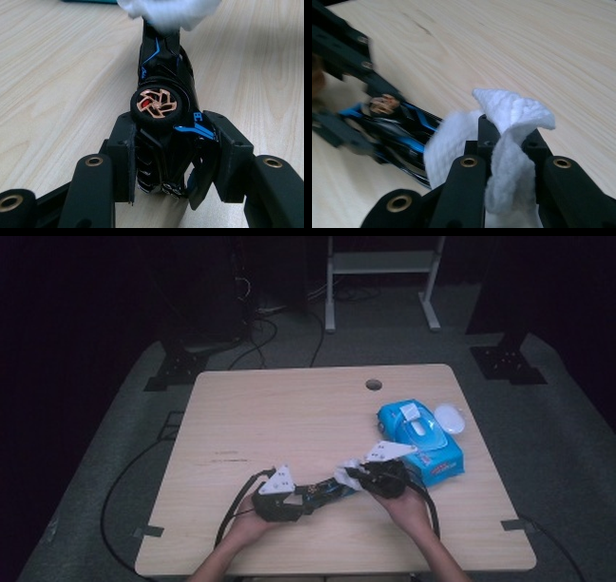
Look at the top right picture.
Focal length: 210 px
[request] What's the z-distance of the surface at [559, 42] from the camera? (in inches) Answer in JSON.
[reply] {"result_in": 11.4}
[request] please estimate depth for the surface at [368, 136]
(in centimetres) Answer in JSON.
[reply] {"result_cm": 15.5}
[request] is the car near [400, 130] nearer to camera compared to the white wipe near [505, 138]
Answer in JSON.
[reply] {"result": false}
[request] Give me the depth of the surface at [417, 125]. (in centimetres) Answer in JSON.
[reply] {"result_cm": 15.4}
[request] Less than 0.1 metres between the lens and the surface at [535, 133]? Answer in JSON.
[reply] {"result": true}
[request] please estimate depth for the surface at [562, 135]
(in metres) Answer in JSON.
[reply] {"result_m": 0.192}
